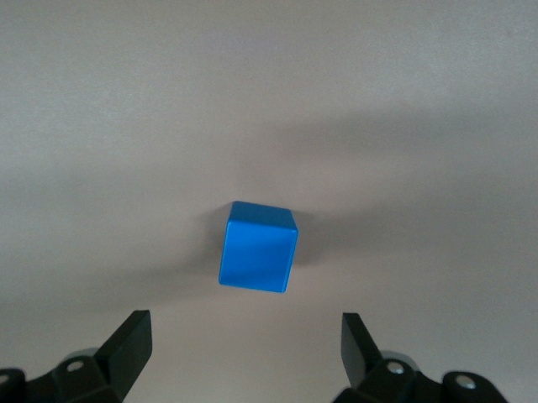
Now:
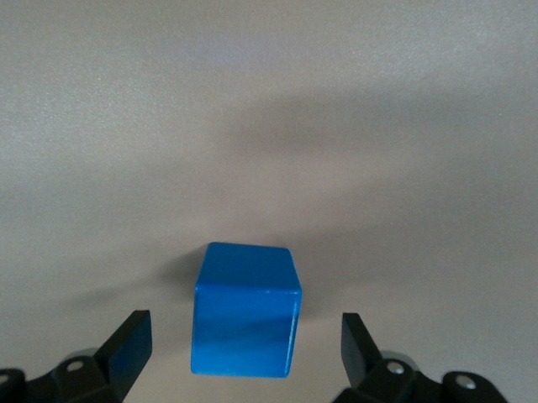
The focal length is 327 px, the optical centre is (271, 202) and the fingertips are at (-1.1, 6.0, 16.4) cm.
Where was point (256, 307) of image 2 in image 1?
[266, 238]
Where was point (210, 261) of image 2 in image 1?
[235, 210]
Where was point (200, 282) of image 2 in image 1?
[229, 219]
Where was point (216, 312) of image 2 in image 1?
[239, 240]
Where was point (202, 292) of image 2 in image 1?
[230, 225]
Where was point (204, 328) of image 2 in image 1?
[231, 251]
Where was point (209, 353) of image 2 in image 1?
[233, 269]
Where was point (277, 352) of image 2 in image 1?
[278, 272]
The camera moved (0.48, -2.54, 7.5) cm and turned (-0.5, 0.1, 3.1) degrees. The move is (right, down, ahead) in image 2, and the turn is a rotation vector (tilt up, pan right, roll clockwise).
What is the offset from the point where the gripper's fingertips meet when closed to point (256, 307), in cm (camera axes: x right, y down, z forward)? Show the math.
In image 1: (266, 238)
Lens distortion: small
Corrected for the turn = (266, 238) rotated by (0.5, -0.1, -3.1) degrees = (267, 235)
Shift in y = 235 - 307 = -72 px
Pixels from centre = 235 - 202 = 33 px
Depth = (focal length * move down - pixels from centre * move ahead) / shift = (327 * (-2.54) - 33 * 7.5) / (-72) = (-830.58 - 247.5) / (-72) = -1078.08 / (-72) = 15.0 cm
Right of the camera = (x - centre x) * depth / focal length = (256 - 271) * 15.0 / 327 = -0.7 cm
Down from the camera = (y - centre y) * depth / focal length = (307 - 202) * 15.0 / 327 = 4.8 cm
Offset = (right, down, depth) - fingertips = (-0.7, 4.8, 15.0) - (-1.1, 6.0, 16.4) = (0.4, -1.2, -1.4) cm
If I closed now, would that point be between the fingertips? maybe
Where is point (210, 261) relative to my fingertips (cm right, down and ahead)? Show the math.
In image 1: (235, 210)
Lens distortion: small
Corrected for the turn = (235, 210) rotated by (0.5, -0.1, -3.1) degrees = (235, 209)
Shift in y = 209 - 261 = -52 px
Pixels from centre = 209 - 202 = 7 px
Depth = (focal length * move down - pixels from centre * move ahead) / shift = (327 * (-2.54) - 7 * 7.5) / (-52) = (-830.58 - 52.5) / (-52) = -883.08 / (-52) = 17.0 cm
Right of the camera = (x - centre x) * depth / focal length = (210 - 271) * 17.0 / 327 = -3.2 cm
Down from the camera = (y - centre y) * depth / focal length = (261 - 202) * 17.0 / 327 = 3.1 cm
Offset = (right, down, depth) - fingertips = (-3.2, 3.1, 17.0) - (-1.1, 6.0, 16.4) = (-2.1, -2.9, 0.6) cm
If I closed now, would that point be between the fingertips? no
